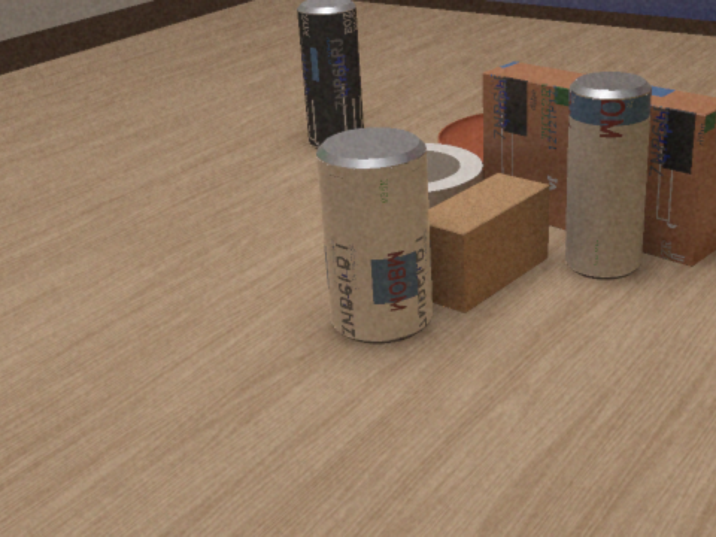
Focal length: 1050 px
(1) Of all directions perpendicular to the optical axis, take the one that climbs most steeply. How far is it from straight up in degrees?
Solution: about 26°
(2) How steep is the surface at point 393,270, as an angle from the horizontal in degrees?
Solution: about 90°
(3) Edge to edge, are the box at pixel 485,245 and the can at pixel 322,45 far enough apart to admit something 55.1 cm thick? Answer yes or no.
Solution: no
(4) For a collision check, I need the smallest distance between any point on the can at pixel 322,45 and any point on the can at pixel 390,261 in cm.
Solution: about 29.9 cm
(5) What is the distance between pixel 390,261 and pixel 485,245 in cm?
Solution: about 8.4 cm
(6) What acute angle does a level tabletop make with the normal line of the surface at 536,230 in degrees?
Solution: about 0°
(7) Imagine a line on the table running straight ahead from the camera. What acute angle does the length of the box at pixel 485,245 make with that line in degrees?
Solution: about 43°
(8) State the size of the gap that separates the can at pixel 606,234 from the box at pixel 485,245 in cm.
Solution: about 1.3 cm
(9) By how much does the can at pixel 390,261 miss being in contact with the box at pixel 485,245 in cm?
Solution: about 0.5 cm
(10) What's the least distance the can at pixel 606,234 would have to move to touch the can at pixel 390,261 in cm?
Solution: about 11.0 cm
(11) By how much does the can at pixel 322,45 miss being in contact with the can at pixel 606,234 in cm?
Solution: about 29.9 cm
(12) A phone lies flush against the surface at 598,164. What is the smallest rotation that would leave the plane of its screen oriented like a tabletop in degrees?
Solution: about 90°
